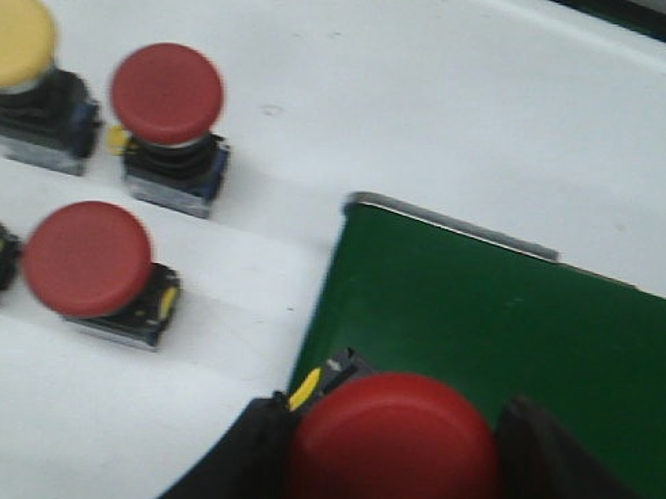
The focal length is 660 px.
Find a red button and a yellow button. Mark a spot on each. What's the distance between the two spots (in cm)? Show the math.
Red button: at (87, 256), depth ≈ 21.0 cm
Yellow button: at (6, 33), depth ≈ 22.5 cm
Difference across the image ≈ 8.3 cm
Depth difference = 22.5 − 21.0 = 1.5 cm
Distance = √(difference across the image² + depth difference²) = √(8.3² + 1.5²) = 8.4 cm
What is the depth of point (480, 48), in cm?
34.7
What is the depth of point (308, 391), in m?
0.216
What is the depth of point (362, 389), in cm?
11.7
